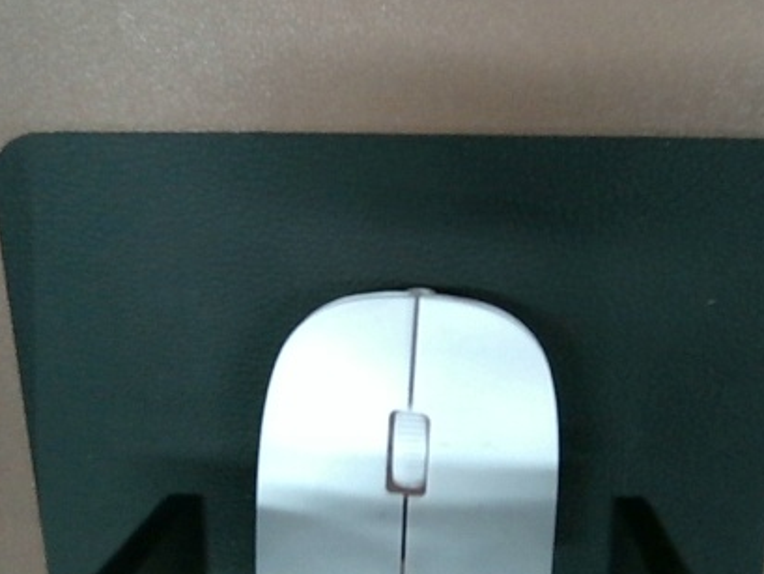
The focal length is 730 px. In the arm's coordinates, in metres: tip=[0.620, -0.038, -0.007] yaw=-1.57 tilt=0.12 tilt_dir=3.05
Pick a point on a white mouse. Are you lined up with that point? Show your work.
White mouse: at (404, 502)
Spot straight below the gripper: (406, 540)
Gap right in the image ≈ 0.001 m
Gap up in the image ≈ 0.021 m
Image right, in the arm's axes = (cos(yaw), sin(yaw)) = (cos(-1.57), sin(-1.57)) = (0.001, -1.000)
Image up, in the arm's axes = (-sin(yaw), cos(yaw)) = (1.000, 0.001)
Move = gap right × image right + gap up × image up = 0.001 × (0.001, -1.000) + 0.021 × (1.000, 0.001) = (0.021, -0.001) m
Target = tip + move = (0.620, -0.038) + (0.021, -0.001) = (0.641, -0.039) m
Length of the move = √(0.021² + (-0.001)²) = 0.021 m
Lined up (within 0.02 m)? 0.021 ≥ 0.02, so no
